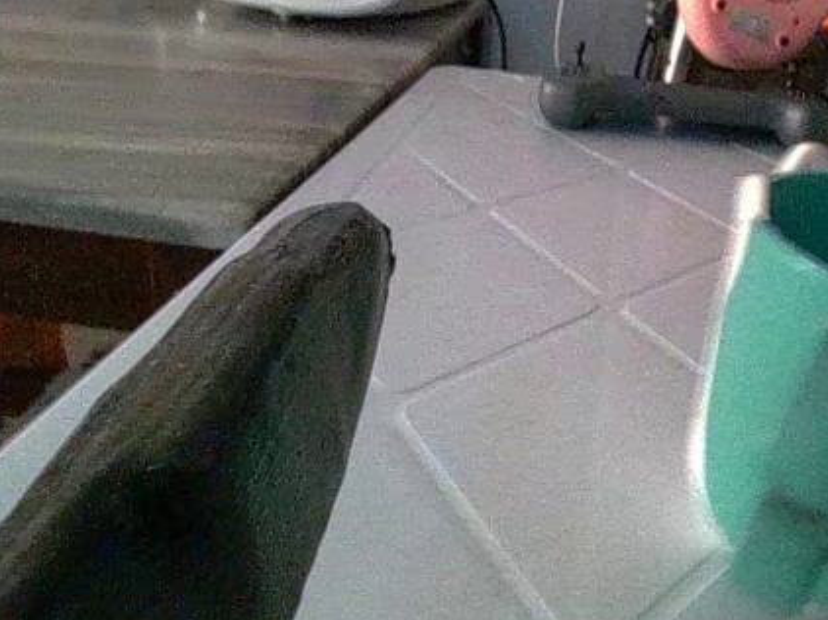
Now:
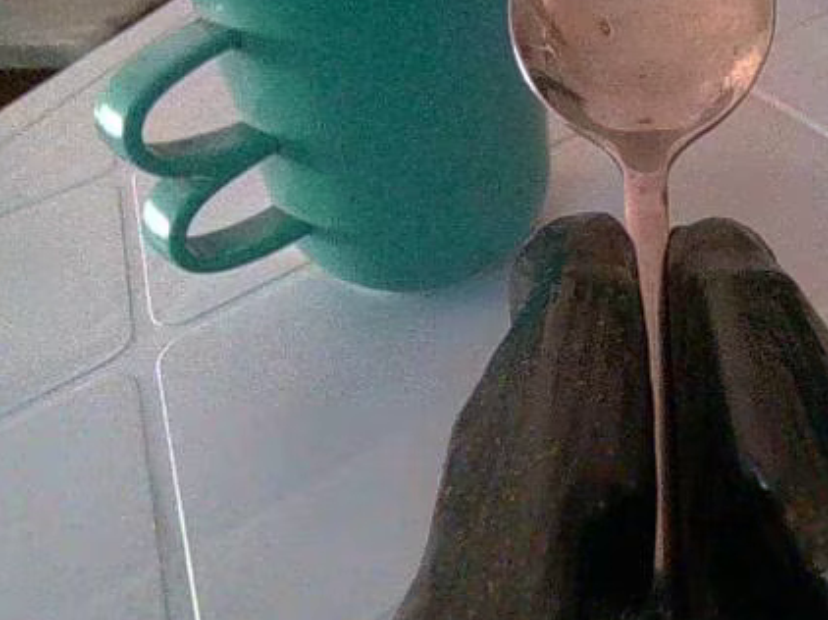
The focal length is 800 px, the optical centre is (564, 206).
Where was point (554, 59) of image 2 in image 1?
out of view
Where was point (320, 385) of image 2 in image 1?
out of view
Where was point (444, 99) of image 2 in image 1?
out of view
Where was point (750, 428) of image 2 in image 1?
on the gripper
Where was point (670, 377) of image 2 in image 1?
on the gripper
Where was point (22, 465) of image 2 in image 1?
out of view
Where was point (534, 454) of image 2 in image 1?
on the gripper
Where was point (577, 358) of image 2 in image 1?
on the gripper
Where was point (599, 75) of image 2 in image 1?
out of view
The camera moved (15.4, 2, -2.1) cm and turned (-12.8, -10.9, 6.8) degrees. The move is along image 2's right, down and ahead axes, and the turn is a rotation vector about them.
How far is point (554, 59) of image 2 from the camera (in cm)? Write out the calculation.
Match in image 1: out of view, so can't triangulate
Depth by eye ≈ 12.4 cm
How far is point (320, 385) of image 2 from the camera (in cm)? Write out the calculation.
Match in image 1: out of view, so can't triangulate
Depth by eye ≈ 19.3 cm
